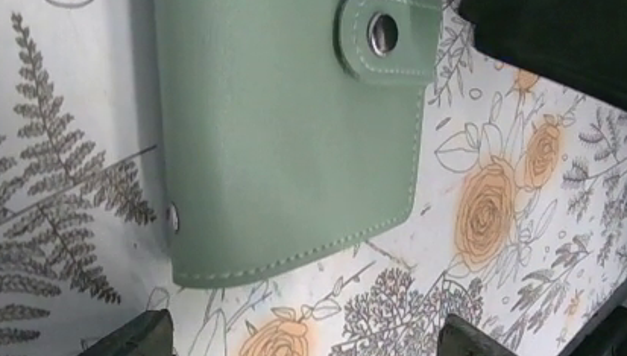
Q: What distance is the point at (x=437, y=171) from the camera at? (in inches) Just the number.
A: 8.5
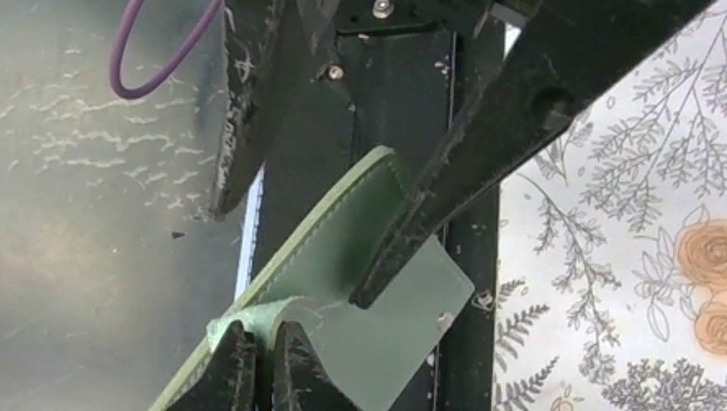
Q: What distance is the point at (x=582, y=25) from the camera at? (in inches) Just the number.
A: 5.0
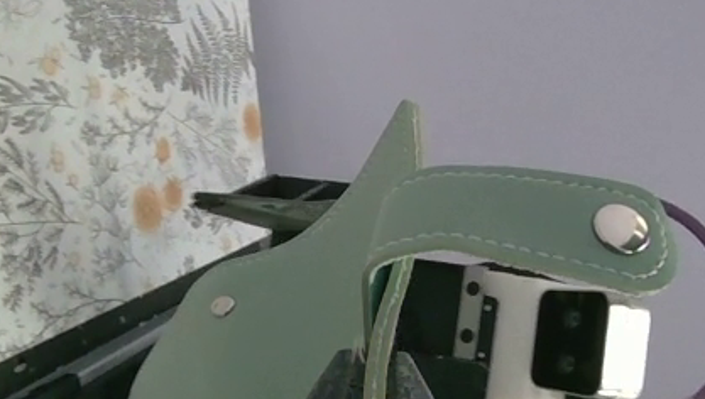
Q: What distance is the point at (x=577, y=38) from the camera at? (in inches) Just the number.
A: 28.5
